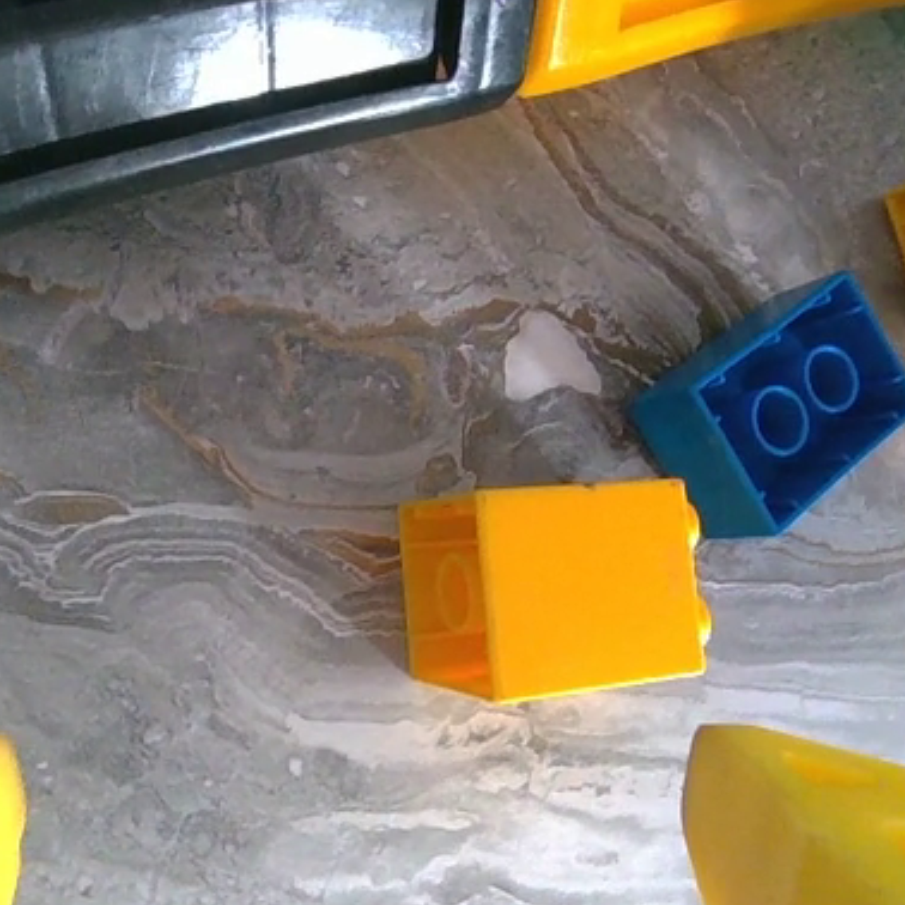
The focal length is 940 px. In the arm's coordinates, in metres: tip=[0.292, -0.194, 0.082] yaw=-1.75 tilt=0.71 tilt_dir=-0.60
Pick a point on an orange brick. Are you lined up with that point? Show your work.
Orange brick: at (551, 590)
Where the gripper would land, going straight down: (212, 714)
Gap right in the image: about 0.045 m
Gap up in the image: about 0.019 m
Image right, in the arm's axes = (cos(yaw), sin(yaw)) = (cos(-1.75), sin(-1.75)) = (-0.178, -0.984)
Image up, in the arm's axes = (-sin(yaw), cos(yaw)) = (0.984, -0.178)
Move = gap right * image right + gap up * image up = 0.045 * (-0.178, -0.984) + 0.019 * (0.984, -0.178) = (0.011, -0.048) m
Target = tip + move = (0.292, -0.194) + (0.011, -0.048) = (0.303, -0.242) m
Distance to move = sqrt(0.011^2 + (-0.048)^2) = 0.049 m
Lined up (within 0.02 m)? 0.049 >= 0.02, so no
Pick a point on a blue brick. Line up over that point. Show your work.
Blue brick: at (779, 401)
Where the gripper would land, going straight down: (212, 714)
Gap right in the image: about 0.103 m
Gap up in the image: about 0.055 m
Image right, in the arm's axes = (cos(yaw), sin(yaw)) = (cos(-1.75), sin(-1.75)) = (-0.178, -0.984)
Image up, in the arm's axes = (-sin(yaw), cos(yaw)) = (0.984, -0.178)
Move = gap right * image right + gap up * image up = 0.103 * (-0.178, -0.984) + 0.055 * (0.984, -0.178) = (0.036, -0.111) m
Target = tip + move = (0.292, -0.194) + (0.036, -0.111) = (0.328, -0.305) m
Distance to move = sqrt(0.036^2 + (-0.111)^2) = 0.117 m
Lined up before moving (within 0.02 m)? 0.117 >= 0.02, so no
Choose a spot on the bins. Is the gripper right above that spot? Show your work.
Bins: at (159, 94)
Where the gripper would land, going straight down: (212, 714)
Gap right in the image: about -0.018 m
Gap up in the image: about 0.086 m
Image right, in the arm's axes = (cos(yaw), sin(yaw)) = (cos(-1.75), sin(-1.75)) = (-0.178, -0.984)
Image up, in the arm's axes = (-sin(yaw), cos(yaw)) = (0.984, -0.178)
Move = gap right * image right + gap up * image up = -0.018 * (-0.178, -0.984) + 0.086 * (0.984, -0.178) = (0.088, 0.002) m
Target = tip + move = (0.292, -0.194) + (0.088, 0.002) = (0.380, -0.192) m
Distance to move = sqrt(0.088^2 + 0.002^2) = 0.088 m
Lined up (within 0.02 m)? 0.088 >= 0.02, so no
